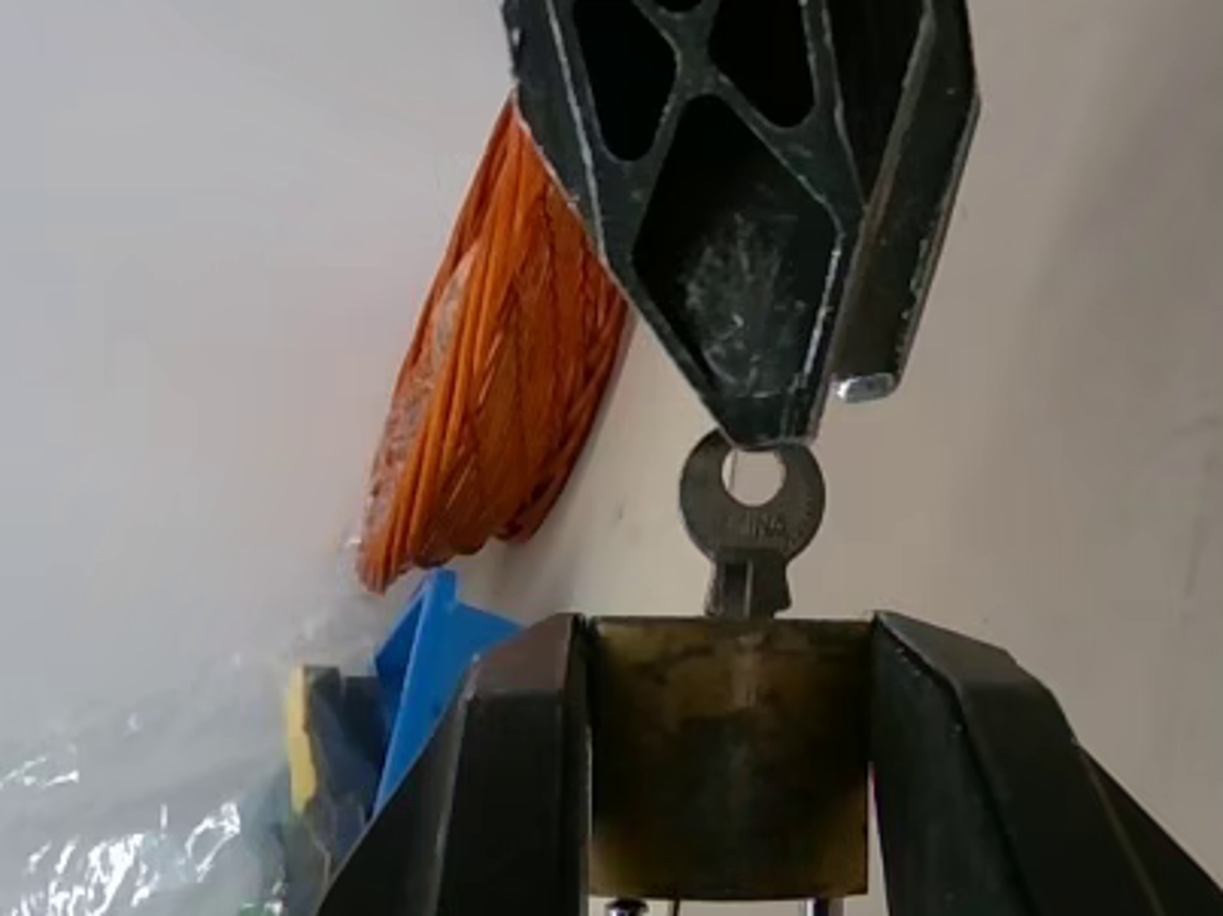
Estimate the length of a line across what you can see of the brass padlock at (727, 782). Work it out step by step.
Actual size ≈ 2.5 cm
Edge pixels: (726, 903), (730, 624)
Apparent size = √((730 - 726)² + (903 - 624)²) = 279 px
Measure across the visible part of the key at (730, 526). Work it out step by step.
Actual size ≈ 1.2 cm
Edge pixels: (684, 518), (810, 540)
Apparent size = √((810 - 684)² + (540 - 518)²) = 128 px
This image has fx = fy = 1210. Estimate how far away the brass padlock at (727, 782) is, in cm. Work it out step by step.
Distance from the camera = focal length · actual size / apparent size = 1210 · 2.5 / 279 = 10.8 cm
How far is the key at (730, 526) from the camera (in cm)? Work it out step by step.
Distance from the camera = focal length · actual size / apparent size = 1210 · 1.2 / 128 = 11.3 cm
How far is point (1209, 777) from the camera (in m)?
0.156
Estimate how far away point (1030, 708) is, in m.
0.081
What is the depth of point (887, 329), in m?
0.091
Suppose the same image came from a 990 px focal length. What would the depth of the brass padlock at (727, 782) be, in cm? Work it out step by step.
Distance from the camera = focal length · actual size / apparent size = 990 · 2.5 / 279 = 8.9 cm
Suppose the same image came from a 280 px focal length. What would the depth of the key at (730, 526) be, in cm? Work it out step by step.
Distance from the camera = focal length · actual size / apparent size = 280 · 1.2 / 128 = 2.6 cm
